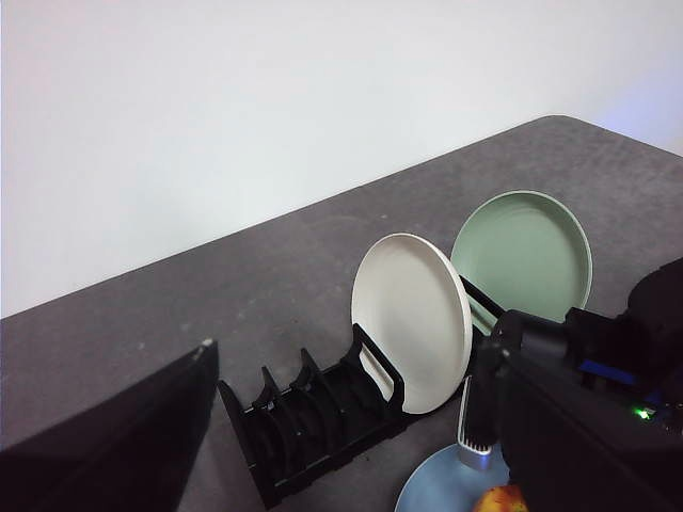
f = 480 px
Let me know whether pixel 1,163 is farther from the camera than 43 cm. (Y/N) Y.
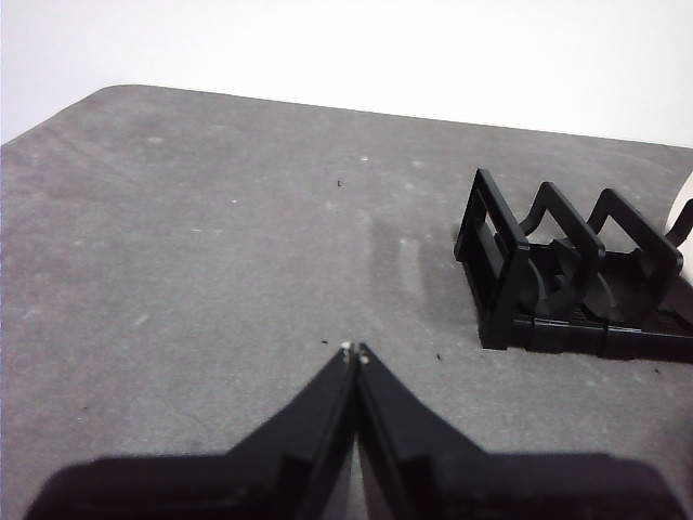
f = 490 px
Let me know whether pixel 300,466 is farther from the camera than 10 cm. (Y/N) N.
